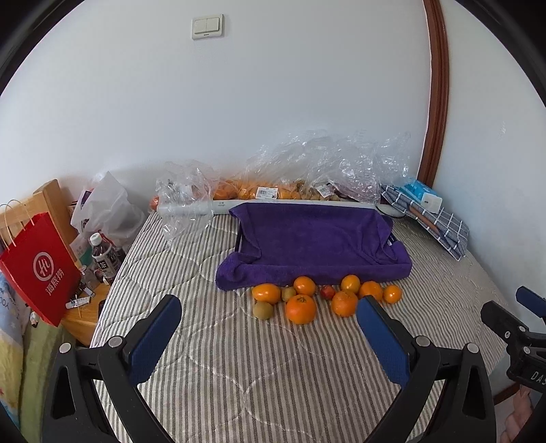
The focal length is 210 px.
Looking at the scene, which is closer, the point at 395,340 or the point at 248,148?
the point at 395,340

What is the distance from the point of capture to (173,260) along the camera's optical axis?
1.232 feet

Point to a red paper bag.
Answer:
(41, 269)

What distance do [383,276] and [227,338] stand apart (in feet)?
0.919

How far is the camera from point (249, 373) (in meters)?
0.217

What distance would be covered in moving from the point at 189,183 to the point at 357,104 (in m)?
0.543

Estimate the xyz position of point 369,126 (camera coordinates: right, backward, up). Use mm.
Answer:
(324, -562, 354)

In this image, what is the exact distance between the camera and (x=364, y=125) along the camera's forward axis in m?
0.559

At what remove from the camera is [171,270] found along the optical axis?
0.353m

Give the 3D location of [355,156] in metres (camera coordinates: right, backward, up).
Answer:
(0.237, -0.518, 0.218)

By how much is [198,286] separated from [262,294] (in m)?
0.113

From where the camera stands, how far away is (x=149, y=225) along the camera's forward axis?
1.526 ft

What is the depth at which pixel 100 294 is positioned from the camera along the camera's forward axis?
1.533 ft

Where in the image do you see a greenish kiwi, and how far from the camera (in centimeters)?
[263,310], 28.1 centimeters

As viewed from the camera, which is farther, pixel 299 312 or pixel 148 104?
pixel 148 104

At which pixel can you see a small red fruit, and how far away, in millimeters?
(328, 291), 304 millimeters

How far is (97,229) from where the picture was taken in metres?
0.452

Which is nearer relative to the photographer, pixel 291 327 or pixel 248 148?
pixel 291 327

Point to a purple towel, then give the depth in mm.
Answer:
(317, 239), 431 mm

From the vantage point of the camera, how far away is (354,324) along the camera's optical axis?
0.276 metres

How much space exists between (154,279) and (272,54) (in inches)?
24.52
